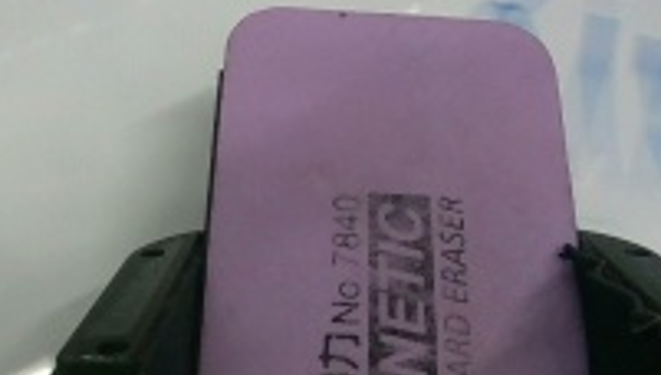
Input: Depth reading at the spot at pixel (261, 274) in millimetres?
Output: 85 millimeters
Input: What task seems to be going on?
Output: The gripper seems to be holding an eraser, perhaps to wipe a whiteboard.
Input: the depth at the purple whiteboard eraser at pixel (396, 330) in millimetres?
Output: 83 millimeters
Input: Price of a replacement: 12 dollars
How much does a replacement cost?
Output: A replacement costs 12 dollars.
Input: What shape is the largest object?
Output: Rectangular with rounded corners
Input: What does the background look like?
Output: A glossy white surface with blue marks
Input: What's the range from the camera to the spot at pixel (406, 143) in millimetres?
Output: 95 millimeters
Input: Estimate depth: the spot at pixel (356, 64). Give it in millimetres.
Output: 100 millimeters
